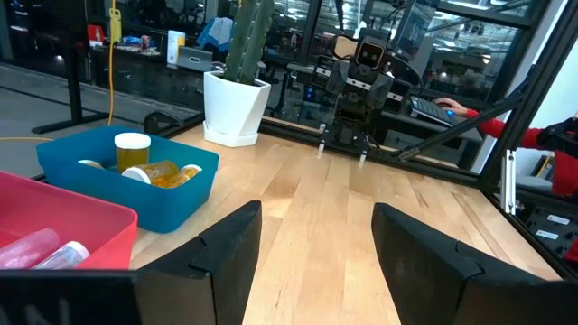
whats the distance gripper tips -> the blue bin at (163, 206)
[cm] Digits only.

27.8

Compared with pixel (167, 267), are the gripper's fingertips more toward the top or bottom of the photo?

top

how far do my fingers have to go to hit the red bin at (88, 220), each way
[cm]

left 20.9, down 9.2, forward 15.1

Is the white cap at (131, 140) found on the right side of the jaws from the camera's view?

no

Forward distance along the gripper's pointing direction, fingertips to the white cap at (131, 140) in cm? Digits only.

30.2

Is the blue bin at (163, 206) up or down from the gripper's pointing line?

down

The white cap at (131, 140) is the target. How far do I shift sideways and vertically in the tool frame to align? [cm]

left 23.8, down 5.1

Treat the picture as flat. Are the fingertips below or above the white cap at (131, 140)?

below

